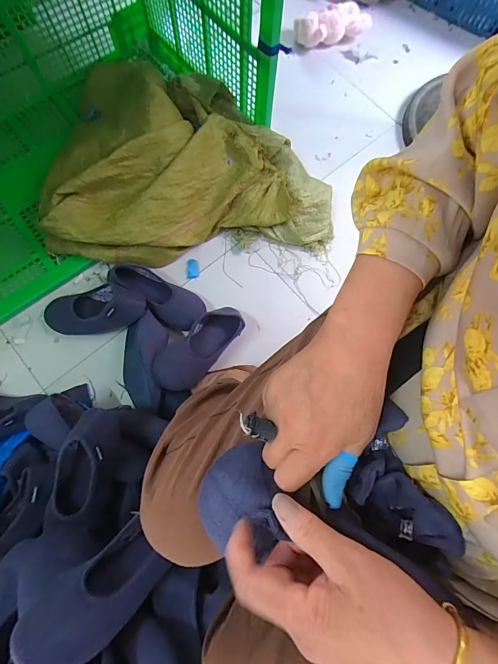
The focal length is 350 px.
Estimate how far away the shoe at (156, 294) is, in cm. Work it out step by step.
Opposite edges: (110, 269), (198, 321)
Actual size across the view ≈ 24.3 cm
Apparent size = sqrt((198 - 110)^2 + (321 - 269)^2) = 102 px
Depth = focal length * actual size / apparent size = 350 * 24.3 / 102 = 83.4 cm
